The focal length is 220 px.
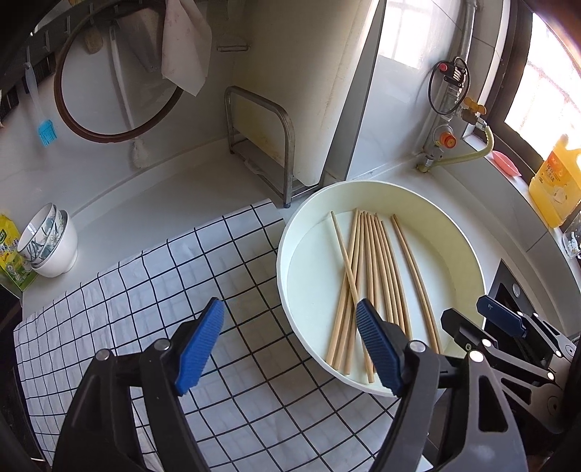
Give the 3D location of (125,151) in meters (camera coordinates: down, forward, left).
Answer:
(-0.175, 0.312, 0.312)

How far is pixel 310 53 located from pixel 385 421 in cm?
45.2

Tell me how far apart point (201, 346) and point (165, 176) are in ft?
1.421

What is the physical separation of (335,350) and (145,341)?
0.244 m

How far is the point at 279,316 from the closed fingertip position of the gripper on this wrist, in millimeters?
147

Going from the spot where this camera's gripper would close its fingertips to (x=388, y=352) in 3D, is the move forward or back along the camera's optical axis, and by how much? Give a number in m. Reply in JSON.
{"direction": "back", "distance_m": 0.060}

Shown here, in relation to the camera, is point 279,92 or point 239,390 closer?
point 239,390

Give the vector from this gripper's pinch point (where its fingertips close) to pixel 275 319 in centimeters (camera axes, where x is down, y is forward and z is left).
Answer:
(6.0, 13.4, 1.7)

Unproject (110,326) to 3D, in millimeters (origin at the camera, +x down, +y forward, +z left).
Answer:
(122, 229, 263)

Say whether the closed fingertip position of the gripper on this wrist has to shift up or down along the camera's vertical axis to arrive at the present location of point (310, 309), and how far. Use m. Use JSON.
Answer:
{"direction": "down", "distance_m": 0.043}

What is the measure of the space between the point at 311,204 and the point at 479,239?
0.413 m

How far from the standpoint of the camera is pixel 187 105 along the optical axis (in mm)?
325

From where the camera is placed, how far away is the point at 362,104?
9.70 inches

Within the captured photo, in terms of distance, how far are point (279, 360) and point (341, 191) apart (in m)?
0.238

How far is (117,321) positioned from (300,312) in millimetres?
265

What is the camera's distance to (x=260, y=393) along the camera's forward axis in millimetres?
212

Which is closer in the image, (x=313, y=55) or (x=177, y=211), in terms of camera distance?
(x=313, y=55)

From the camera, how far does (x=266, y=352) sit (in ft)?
0.791

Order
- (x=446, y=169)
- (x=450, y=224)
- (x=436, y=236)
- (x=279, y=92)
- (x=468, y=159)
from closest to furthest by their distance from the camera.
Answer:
(x=279, y=92)
(x=450, y=224)
(x=436, y=236)
(x=468, y=159)
(x=446, y=169)

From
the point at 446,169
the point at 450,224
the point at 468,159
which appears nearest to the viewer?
the point at 450,224

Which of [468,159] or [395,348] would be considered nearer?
[395,348]

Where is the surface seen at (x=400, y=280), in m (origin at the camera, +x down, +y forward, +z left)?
(0.051, 0.273, -0.151)

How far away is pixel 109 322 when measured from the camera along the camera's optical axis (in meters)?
0.233

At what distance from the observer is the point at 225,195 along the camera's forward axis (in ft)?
1.272

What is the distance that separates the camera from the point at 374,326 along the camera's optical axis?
0.281ft

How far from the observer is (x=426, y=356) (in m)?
0.061

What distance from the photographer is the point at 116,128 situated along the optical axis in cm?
26.5
